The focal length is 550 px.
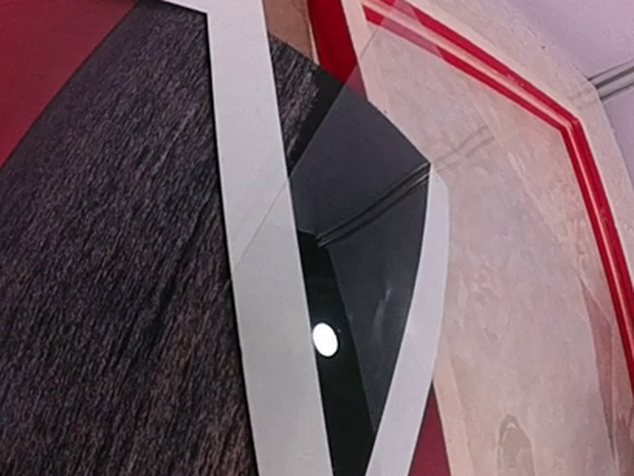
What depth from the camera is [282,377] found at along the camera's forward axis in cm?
15.6

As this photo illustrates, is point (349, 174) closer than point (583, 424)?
Yes

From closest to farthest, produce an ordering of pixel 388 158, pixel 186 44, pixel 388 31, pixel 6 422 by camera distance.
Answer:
pixel 6 422 → pixel 186 44 → pixel 388 158 → pixel 388 31

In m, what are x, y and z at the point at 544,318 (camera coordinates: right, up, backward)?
(0.137, -0.047, -0.307)

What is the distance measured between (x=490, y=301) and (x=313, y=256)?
0.409 feet

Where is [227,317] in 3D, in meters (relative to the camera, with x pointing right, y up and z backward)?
(-0.025, -0.022, -0.152)

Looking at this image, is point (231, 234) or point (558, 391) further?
point (558, 391)

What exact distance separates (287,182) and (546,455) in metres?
0.203

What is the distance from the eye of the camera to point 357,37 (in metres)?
0.233

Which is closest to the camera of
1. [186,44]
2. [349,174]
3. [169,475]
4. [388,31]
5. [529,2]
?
[169,475]

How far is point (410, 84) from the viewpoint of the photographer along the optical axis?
287 mm

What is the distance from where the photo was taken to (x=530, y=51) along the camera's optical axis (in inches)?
19.37

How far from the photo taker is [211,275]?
0.503ft

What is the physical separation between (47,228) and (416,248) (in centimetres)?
14.7

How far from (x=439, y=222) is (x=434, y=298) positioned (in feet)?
0.132

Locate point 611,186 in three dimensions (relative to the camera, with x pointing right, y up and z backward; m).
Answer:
(0.321, 0.062, -0.541)

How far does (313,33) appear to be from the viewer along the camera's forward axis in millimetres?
235

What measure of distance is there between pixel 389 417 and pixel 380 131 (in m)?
0.123

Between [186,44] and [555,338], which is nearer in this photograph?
[186,44]

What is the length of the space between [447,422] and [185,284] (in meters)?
0.118

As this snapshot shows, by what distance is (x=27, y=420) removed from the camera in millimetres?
106

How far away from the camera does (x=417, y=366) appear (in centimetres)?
20.0

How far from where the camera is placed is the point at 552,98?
42.5 cm
